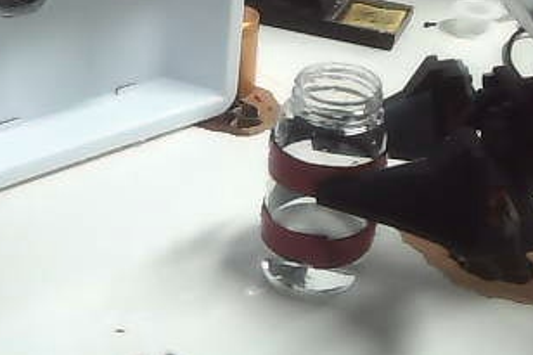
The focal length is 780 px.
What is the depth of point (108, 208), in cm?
53.1
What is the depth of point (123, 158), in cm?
57.9
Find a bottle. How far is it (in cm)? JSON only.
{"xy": [329, 134], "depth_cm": 40.2}
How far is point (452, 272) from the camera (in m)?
0.481
